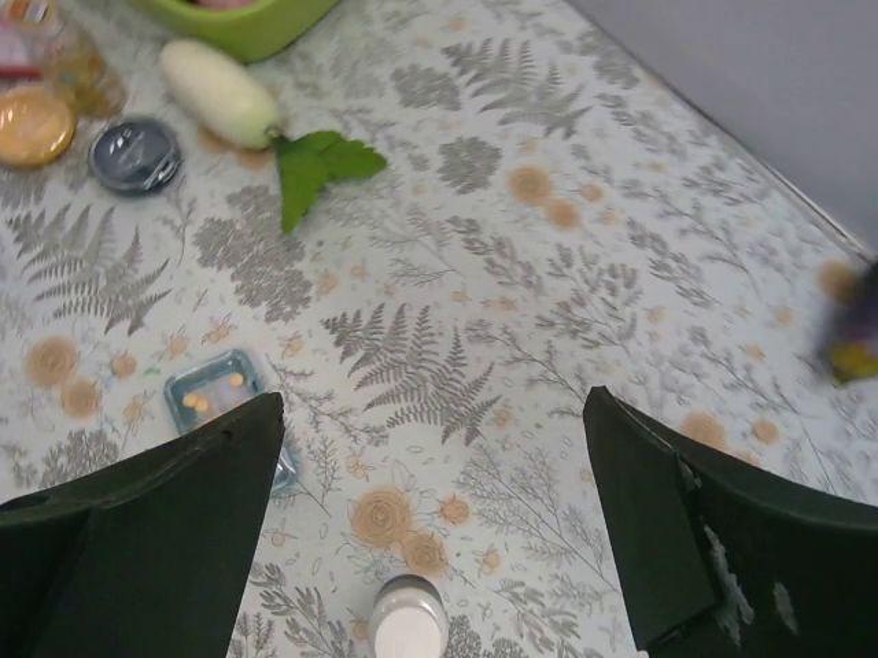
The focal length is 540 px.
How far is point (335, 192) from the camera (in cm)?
47.8
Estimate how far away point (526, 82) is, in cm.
52.2
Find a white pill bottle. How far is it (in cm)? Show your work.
Location: (409, 620)
Edge pixels: (371, 616), (446, 616)
Apparent span = 446 - 371 = 75 px
True span ≈ 4.6 cm
Distance from the camera = focal length × true span / apparent span = 540 × 4.6 / 75 = 33.1 cm
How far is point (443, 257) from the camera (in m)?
0.47
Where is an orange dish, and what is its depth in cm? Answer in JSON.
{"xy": [37, 124], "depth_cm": 46.3}
